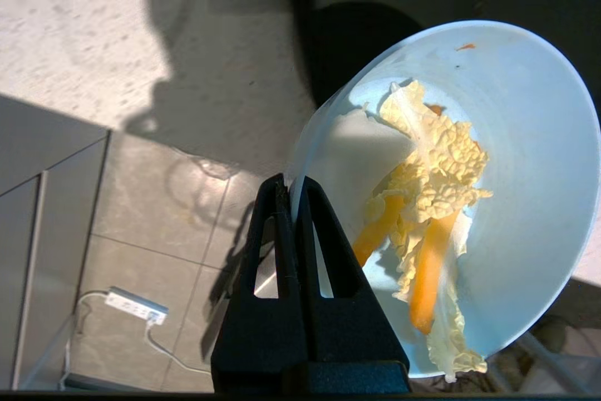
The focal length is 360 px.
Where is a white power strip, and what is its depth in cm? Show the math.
Location: (121, 299)
Edge pixels: (108, 294), (165, 318)
Size in the image = sqrt((165 - 108)^2 + (318 - 294)^2) = 62 px
Actual size: about 21.3 cm
Distance from the camera = focal length * actual size / size in the image = 360 * 21.3 / 62 = 123.7 cm
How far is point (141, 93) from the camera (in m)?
0.23
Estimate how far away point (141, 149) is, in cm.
109.3
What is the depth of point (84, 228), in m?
1.04
